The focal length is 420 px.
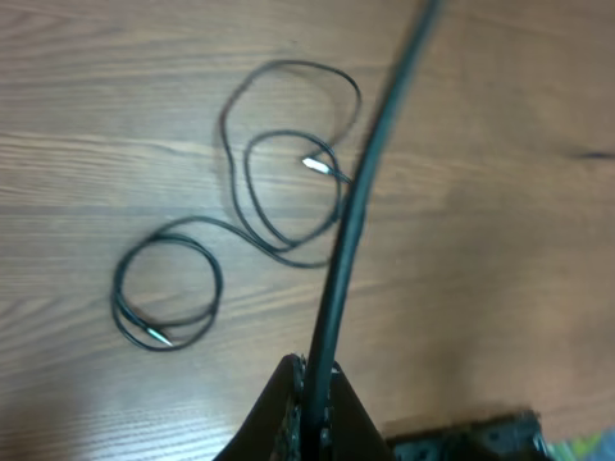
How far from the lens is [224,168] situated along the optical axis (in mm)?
473

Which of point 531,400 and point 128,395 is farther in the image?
point 531,400

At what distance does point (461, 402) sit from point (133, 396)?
420 mm

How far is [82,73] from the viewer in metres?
0.43

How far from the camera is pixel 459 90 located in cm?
57.9

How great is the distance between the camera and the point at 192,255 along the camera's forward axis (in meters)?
0.46

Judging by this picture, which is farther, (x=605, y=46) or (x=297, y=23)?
(x=605, y=46)

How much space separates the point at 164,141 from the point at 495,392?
0.55 meters

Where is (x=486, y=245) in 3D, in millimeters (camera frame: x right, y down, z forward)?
(254, 21, 586)

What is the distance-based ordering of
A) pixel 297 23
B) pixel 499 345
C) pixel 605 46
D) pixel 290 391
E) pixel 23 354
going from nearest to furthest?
pixel 290 391 → pixel 23 354 → pixel 297 23 → pixel 499 345 → pixel 605 46

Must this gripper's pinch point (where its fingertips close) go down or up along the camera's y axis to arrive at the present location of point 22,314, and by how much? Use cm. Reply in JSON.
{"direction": "down", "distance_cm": 4.8}

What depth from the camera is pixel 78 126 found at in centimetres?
42.7

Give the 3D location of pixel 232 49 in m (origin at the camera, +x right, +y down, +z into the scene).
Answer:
(-0.086, -0.209, 0.480)

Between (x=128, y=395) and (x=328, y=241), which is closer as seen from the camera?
(x=128, y=395)

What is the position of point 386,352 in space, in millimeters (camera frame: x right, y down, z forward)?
(101, 157, 531)

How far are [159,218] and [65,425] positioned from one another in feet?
0.74

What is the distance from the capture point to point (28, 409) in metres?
0.41

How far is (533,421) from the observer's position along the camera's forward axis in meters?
0.58

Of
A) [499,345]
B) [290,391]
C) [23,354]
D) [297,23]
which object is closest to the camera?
[290,391]

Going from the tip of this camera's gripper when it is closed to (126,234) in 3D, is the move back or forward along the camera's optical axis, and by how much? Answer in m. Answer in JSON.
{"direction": "forward", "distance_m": 0.343}

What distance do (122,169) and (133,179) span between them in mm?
15

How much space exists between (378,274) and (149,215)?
0.925 ft

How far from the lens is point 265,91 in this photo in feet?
1.61

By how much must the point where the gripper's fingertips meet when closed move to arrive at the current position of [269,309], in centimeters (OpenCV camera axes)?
(-4.4, 5.8, 39.0)

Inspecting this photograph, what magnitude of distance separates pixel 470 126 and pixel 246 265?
0.37 m

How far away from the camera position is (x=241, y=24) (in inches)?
19.05

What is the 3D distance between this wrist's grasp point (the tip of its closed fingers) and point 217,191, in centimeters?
39.6
